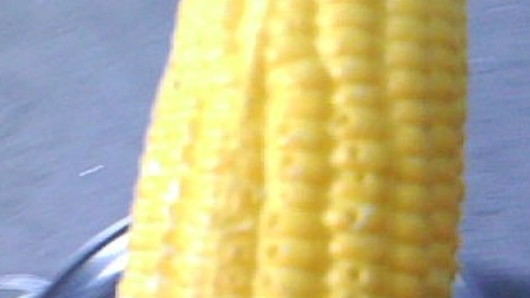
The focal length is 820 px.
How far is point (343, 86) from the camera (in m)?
0.095
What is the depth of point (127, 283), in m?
0.101
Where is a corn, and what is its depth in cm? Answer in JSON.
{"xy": [285, 288], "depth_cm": 9.0}
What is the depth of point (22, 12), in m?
0.919
